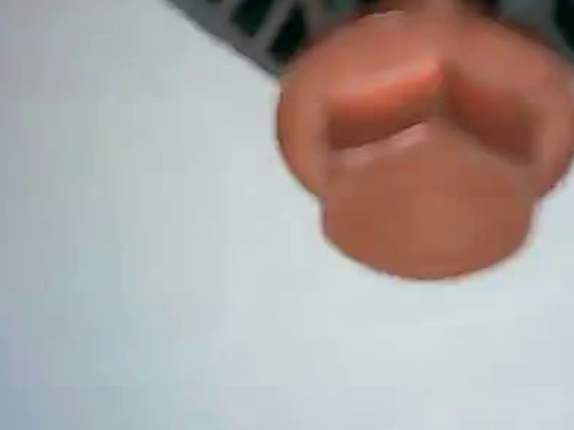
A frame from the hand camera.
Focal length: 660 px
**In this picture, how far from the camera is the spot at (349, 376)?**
Roughly 29.1 cm

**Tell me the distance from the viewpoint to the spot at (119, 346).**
Roughly 29.0 cm

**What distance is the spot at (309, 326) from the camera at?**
Roughly 29.2 cm

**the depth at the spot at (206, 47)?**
Roughly 29.5 cm

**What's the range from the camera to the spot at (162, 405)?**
Roughly 28.9 cm

